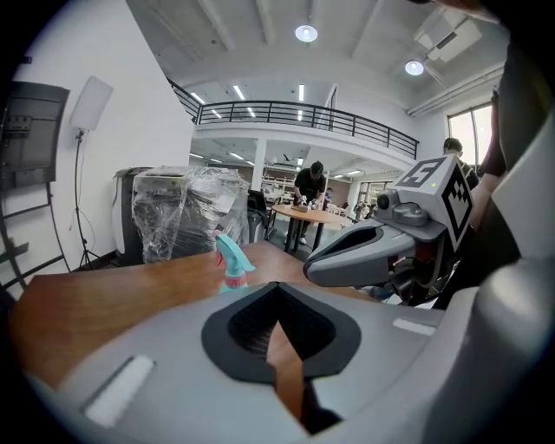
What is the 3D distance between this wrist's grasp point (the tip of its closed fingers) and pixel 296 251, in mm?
2151

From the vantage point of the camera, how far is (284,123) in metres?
3.152

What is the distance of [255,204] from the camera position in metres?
1.571

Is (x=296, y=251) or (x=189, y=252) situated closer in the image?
(x=189, y=252)

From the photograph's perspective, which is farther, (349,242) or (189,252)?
(189,252)

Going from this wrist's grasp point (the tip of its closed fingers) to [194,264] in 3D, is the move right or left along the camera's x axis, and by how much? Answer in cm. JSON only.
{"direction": "left", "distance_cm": 27.5}

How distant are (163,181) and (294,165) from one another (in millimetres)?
4479

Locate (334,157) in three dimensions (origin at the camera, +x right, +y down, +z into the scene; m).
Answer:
(1.822, -1.937, 3.728)

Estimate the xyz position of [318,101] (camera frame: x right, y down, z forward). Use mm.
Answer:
(1358, -3775, 3291)

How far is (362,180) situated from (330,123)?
8.243ft

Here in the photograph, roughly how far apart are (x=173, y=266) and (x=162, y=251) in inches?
11.13

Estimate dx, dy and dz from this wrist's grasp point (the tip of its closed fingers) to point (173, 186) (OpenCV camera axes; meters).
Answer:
(-0.405, -0.175, 0.309)

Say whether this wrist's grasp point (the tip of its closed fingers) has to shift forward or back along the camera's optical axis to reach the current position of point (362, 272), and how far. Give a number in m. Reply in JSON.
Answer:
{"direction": "back", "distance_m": 0.021}

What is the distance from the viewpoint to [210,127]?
321.0cm

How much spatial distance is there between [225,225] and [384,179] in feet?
18.000

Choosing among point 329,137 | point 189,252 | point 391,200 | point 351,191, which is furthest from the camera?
point 351,191

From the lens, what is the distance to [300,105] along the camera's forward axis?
3.089m

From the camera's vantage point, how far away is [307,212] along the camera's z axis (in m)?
1.686

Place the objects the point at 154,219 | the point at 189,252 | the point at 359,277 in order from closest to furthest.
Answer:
the point at 359,277 < the point at 154,219 < the point at 189,252

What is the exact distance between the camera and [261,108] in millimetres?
3231

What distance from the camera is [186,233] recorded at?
527 millimetres

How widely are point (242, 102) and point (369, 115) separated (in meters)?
3.901

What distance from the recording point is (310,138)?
3156 mm

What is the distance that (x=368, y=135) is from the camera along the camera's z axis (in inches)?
120.90

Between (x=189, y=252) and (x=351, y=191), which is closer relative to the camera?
(x=189, y=252)

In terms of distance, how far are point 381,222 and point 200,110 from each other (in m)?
5.244

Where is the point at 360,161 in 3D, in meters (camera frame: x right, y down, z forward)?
(2.648, -1.803, 3.549)
